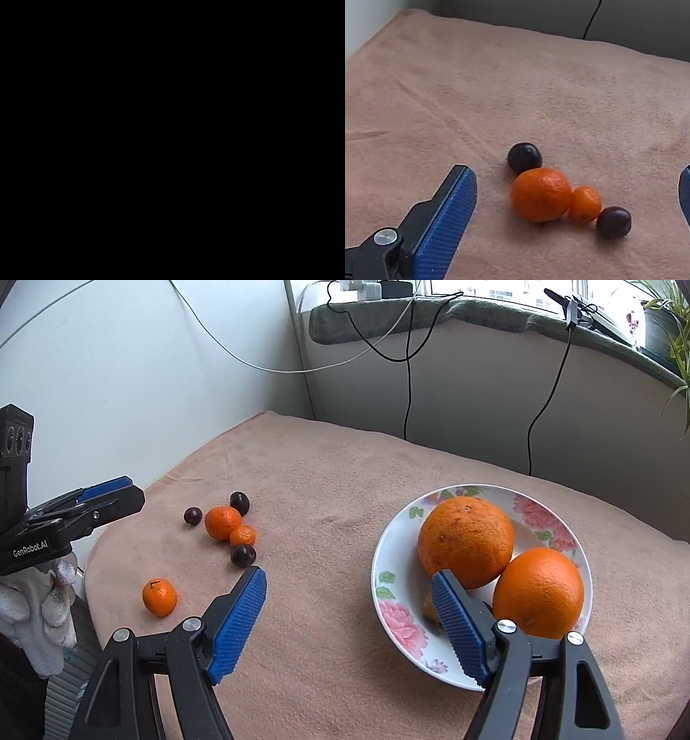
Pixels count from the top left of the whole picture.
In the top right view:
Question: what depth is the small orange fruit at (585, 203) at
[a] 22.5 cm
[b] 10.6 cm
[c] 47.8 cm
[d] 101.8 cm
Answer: [a]

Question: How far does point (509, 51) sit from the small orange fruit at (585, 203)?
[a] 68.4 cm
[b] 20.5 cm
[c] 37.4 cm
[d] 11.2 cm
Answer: [b]

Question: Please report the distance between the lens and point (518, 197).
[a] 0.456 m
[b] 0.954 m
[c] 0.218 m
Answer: [c]

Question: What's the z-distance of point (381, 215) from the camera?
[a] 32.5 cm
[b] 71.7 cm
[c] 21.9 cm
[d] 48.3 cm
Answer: [c]

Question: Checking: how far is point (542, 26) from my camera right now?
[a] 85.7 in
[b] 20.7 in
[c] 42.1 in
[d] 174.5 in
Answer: [b]

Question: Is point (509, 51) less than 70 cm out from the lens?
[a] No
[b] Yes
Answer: [b]

